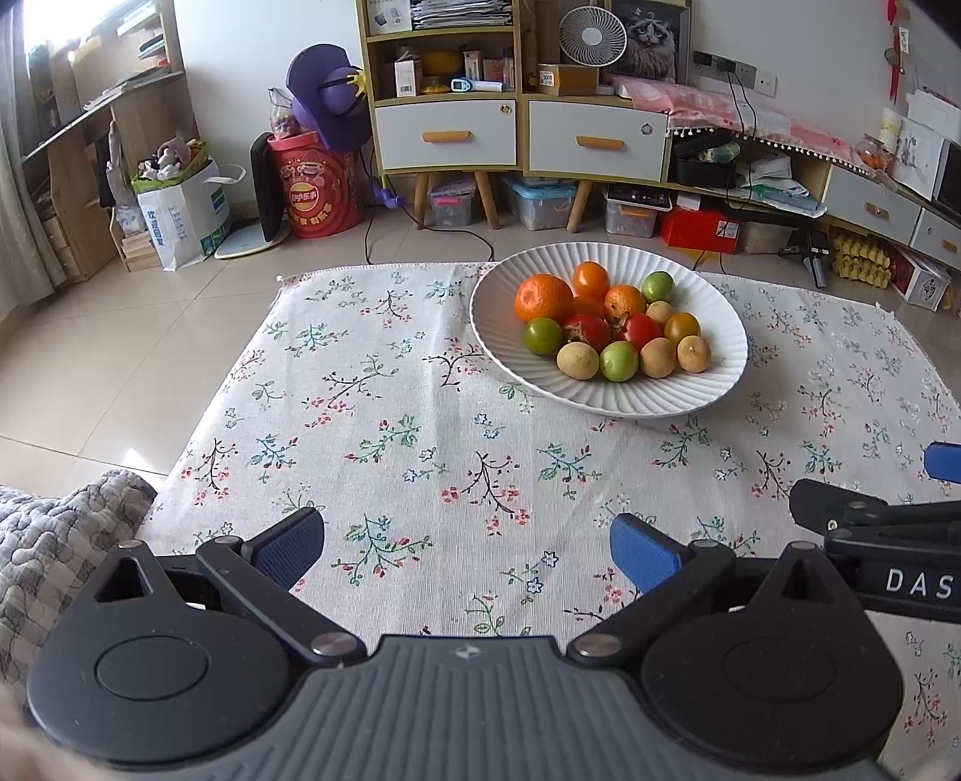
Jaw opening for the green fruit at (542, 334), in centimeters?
2.7 centimeters
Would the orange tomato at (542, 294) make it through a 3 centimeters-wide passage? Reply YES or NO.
NO
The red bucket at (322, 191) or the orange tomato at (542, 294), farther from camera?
the red bucket
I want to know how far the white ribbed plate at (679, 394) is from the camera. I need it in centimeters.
26.0 centimeters
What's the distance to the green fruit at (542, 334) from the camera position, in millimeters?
288 millimeters
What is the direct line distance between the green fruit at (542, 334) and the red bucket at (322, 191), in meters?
1.130 meters
